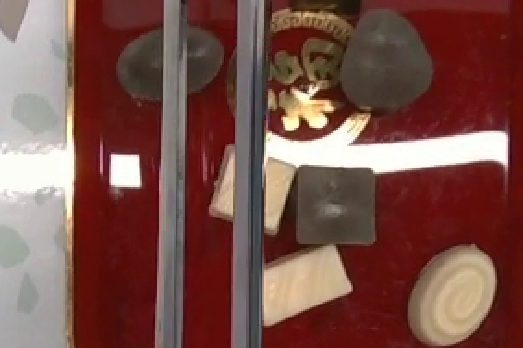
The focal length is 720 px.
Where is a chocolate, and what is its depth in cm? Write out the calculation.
Location: (387, 62)
Edges: (387, 10), (387, 111)
Size in pixels = 111 − 10 = 101 px
Actual size ≈ 3.5 cm
Distance from the camera = focal length × actual size / size in pixels = 720 × 3.5 / 101 = 25.0 cm
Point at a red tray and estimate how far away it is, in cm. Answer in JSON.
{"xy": [498, 24], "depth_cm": 26.5}
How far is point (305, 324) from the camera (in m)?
0.268
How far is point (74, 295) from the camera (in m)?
0.248
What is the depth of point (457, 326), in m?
0.254
